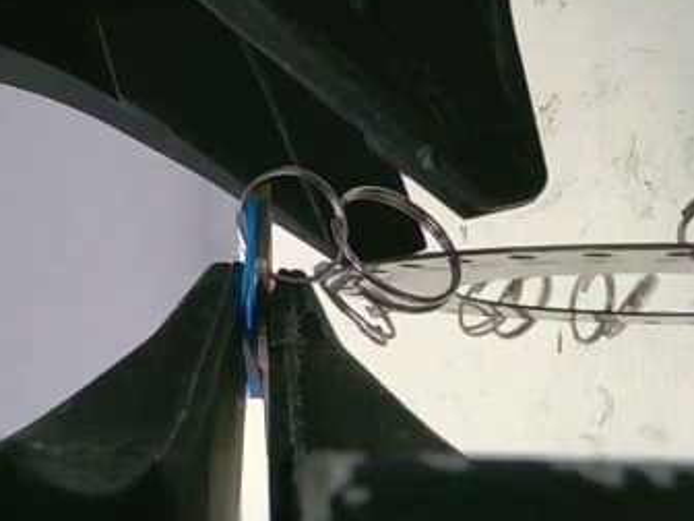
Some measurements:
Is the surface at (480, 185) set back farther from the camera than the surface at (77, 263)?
no

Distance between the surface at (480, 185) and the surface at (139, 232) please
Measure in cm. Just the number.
66.7

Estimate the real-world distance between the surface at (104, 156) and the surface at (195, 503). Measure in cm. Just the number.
70.0

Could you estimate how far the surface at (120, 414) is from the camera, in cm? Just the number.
8.5

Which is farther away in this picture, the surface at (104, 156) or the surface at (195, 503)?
surface at (104, 156)

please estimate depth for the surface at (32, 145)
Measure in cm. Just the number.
70.4

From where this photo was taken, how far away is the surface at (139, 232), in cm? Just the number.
76.5

